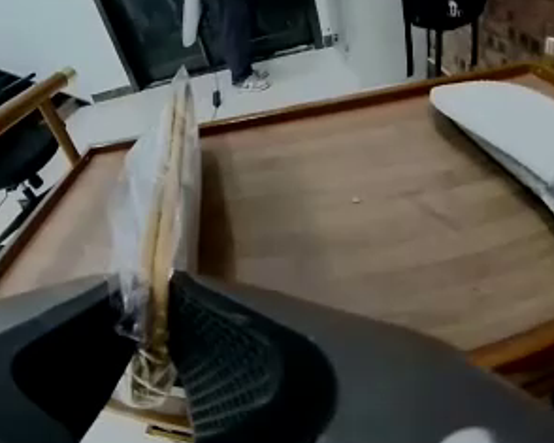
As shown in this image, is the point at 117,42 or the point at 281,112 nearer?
the point at 281,112

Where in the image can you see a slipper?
(157,178)

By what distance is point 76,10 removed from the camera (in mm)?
1655

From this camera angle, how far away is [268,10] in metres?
2.038

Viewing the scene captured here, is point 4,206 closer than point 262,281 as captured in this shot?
No

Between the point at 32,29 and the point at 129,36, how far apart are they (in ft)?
3.604

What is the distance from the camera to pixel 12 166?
0.829 meters

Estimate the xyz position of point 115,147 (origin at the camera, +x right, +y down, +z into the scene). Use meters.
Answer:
(-0.224, -0.098, 0.350)

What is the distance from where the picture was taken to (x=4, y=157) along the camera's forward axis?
841 mm

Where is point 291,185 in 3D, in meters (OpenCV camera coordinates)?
(0.013, -0.031, 0.262)

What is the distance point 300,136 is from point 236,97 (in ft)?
5.800

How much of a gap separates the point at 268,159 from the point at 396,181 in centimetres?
11.9

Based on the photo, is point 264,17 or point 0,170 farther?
point 264,17

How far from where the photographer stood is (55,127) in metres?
0.291

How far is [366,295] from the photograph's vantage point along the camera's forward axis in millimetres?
194

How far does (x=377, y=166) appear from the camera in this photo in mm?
262

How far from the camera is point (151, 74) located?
238.3 cm

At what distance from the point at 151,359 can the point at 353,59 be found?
6.253 feet
